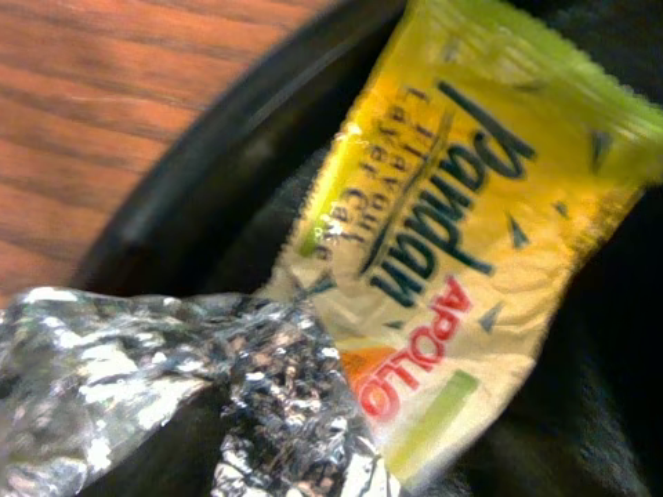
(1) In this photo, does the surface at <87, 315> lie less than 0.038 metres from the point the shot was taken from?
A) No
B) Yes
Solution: A
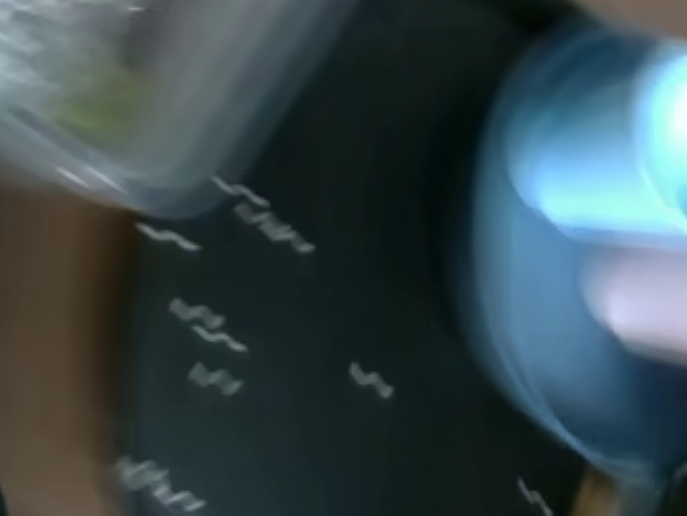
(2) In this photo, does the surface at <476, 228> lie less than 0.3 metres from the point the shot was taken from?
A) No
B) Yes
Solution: A
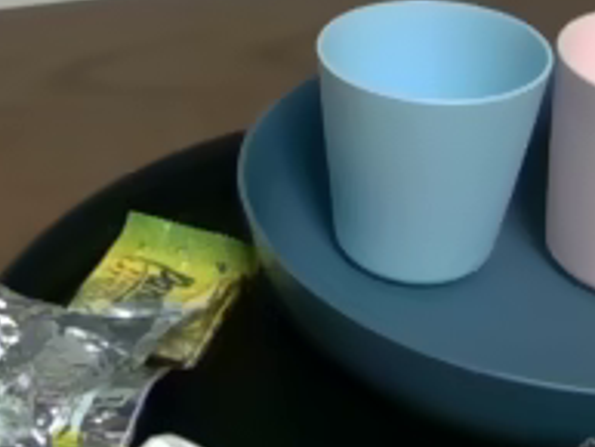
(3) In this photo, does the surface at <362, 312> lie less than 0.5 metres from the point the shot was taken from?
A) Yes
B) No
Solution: A
